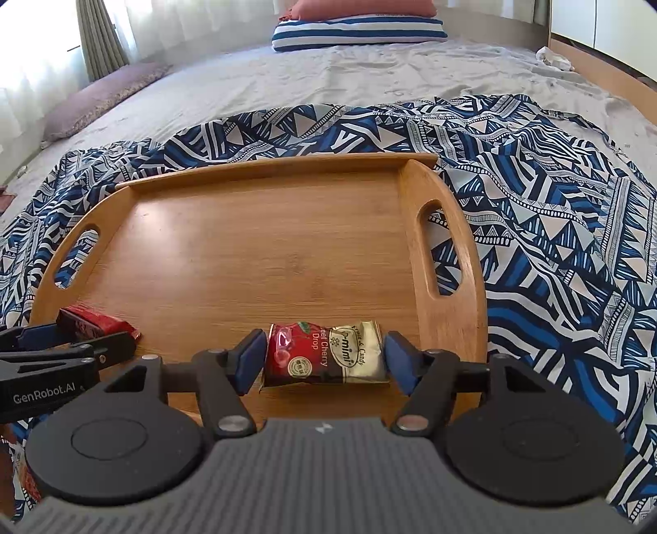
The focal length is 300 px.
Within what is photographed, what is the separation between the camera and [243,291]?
0.203m

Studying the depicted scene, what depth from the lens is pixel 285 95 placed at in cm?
50.7

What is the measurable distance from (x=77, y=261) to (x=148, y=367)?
11.32 inches

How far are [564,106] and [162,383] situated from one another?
2.283 ft

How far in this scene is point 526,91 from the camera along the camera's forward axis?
0.453 metres

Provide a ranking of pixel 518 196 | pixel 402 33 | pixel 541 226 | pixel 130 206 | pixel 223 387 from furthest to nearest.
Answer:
1. pixel 402 33
2. pixel 130 206
3. pixel 518 196
4. pixel 541 226
5. pixel 223 387

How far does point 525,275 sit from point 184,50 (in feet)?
5.550

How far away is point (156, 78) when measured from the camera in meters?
1.088

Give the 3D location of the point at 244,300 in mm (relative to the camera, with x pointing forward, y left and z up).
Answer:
(198, 53, -26)

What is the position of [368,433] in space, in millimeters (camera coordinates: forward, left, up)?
(53, -9, -34)

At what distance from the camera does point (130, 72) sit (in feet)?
3.385

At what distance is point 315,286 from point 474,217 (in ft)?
0.460

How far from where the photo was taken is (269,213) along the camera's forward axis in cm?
25.3

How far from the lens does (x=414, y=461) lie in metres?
0.044

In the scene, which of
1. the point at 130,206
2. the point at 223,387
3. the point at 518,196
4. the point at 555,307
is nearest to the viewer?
the point at 223,387

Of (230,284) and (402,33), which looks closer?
(230,284)

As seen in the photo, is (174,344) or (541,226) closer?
(174,344)

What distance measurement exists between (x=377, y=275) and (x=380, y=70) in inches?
22.87

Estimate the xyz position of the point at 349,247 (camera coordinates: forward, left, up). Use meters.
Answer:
(0.219, -0.018, 0.010)

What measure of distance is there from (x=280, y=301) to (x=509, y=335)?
0.476 ft

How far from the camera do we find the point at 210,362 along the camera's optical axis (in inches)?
3.30

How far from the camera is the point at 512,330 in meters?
0.156

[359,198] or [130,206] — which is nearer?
[359,198]
